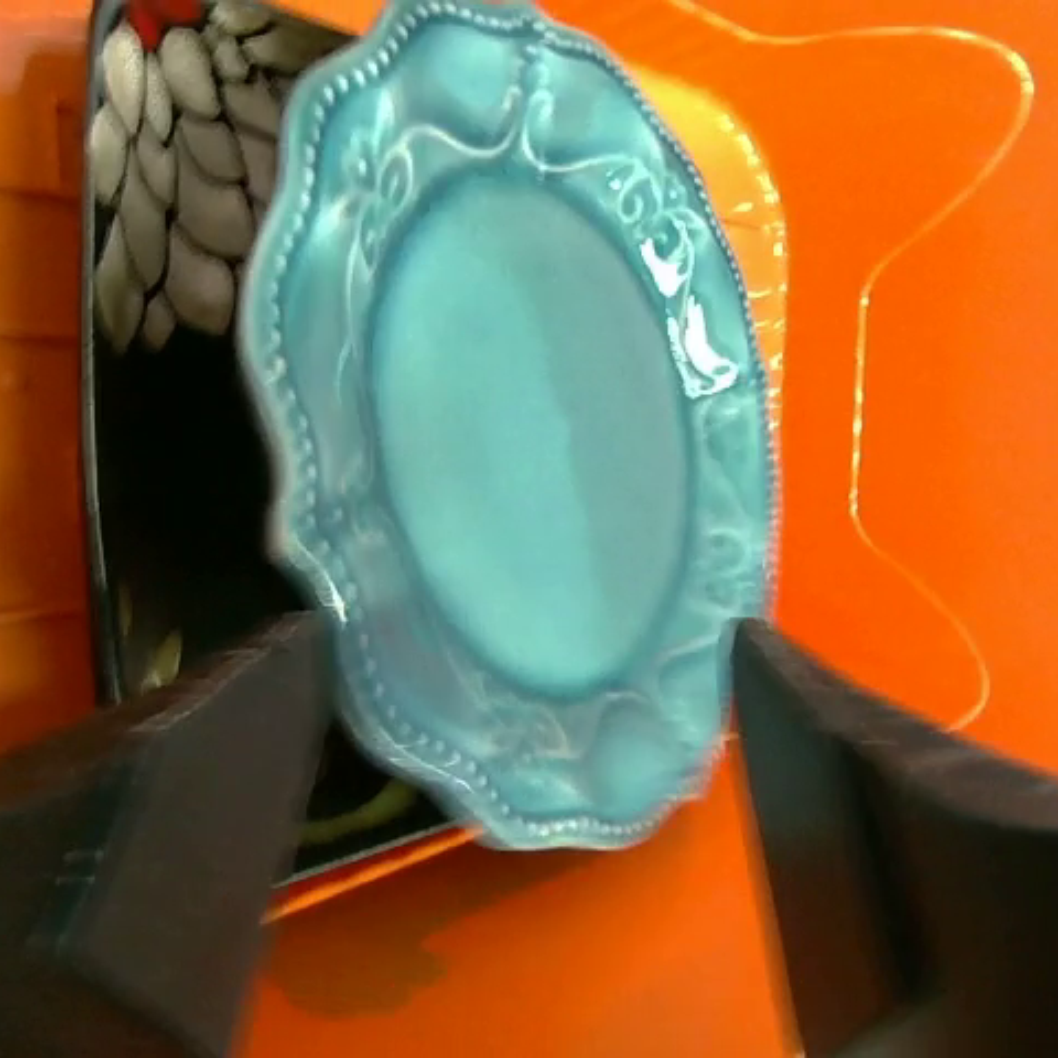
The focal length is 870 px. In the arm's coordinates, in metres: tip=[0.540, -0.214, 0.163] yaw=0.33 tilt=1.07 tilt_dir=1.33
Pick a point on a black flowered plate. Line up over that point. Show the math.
Black flowered plate: at (153, 221)
Going straight down, the gripper lands at: (238, 583)
Offset right in the image: about -0.037 m
Offset up in the image: about 0.077 m
Image right, in the arm's axes = (cos(yaw), sin(yaw)) = (cos(0.33), sin(0.33)) = (0.946, 0.324)
Image up, in the arm's axes = (-sin(yaw), cos(yaw)) = (-0.324, 0.946)
Move = offset right * image right + offset up * image up = -0.037 * (0.946, 0.324) + 0.077 * (-0.324, 0.946) = (-0.060, 0.061) m
Target = tip + move = (0.540, -0.214) + (-0.060, 0.061) = (0.480, -0.153) m
Length of the move = sqrt((-0.060)^2 + 0.061^2) = 0.086 m
Lined up already (within 0.02 m)? 0.086 >= 0.02, so no
